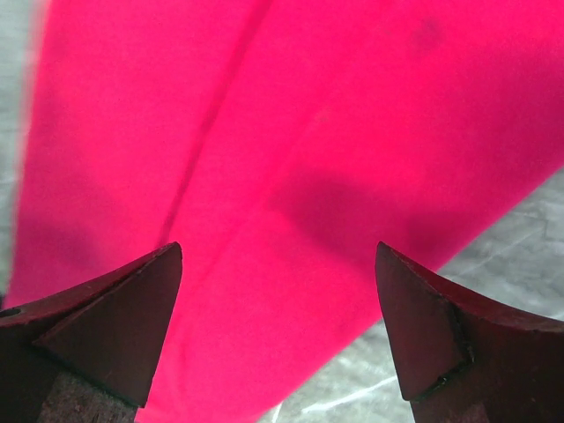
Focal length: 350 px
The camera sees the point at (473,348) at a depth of 69 millimetres.
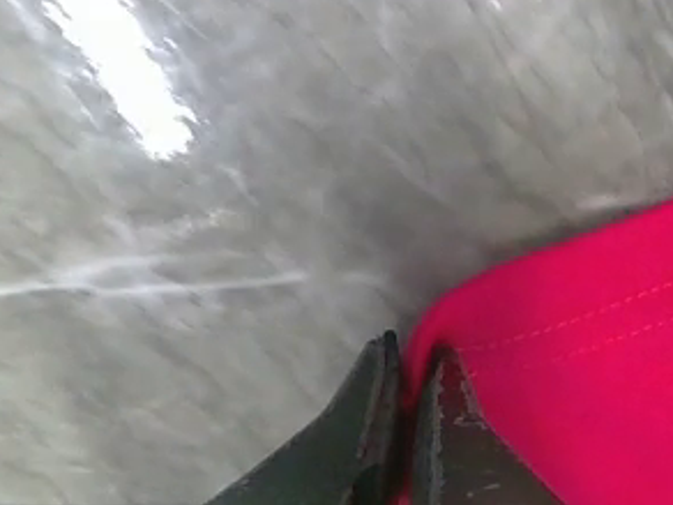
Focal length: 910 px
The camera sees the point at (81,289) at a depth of 160 millimetres.
